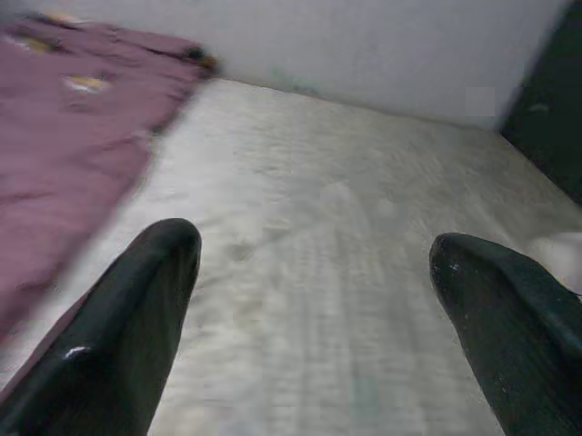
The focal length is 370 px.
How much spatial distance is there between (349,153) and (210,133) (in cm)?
36.9

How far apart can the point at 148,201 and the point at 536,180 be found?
1.090 m

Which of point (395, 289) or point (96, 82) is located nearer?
point (395, 289)

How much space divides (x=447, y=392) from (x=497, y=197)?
25.82 inches

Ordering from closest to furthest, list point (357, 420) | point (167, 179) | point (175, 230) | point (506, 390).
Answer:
point (506, 390)
point (175, 230)
point (357, 420)
point (167, 179)

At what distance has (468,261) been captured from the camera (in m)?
0.086

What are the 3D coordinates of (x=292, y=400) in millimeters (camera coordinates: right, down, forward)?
(-1, 212, 426)

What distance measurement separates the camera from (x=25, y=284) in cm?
44.9

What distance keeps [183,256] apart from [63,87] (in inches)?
40.51

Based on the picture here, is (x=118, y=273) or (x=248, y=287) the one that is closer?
(x=118, y=273)

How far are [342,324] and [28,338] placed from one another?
0.391 m

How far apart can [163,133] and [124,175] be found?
0.223m

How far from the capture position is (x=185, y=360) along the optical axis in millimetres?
440

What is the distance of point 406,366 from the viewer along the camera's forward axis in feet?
1.616

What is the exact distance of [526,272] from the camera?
0.073 meters

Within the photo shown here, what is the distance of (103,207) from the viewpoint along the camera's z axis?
0.614 meters

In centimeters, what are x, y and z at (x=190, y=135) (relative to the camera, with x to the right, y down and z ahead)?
(-25.0, -20.1, 89.4)

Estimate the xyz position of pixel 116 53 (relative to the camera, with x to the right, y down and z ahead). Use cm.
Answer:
(-52.9, -49.7, 109.9)

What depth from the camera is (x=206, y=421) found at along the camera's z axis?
0.390 m

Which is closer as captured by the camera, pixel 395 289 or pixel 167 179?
pixel 395 289

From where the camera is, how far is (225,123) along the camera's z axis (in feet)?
3.239

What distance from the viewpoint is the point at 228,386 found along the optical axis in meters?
0.425

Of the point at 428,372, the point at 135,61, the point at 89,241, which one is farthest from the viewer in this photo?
the point at 135,61
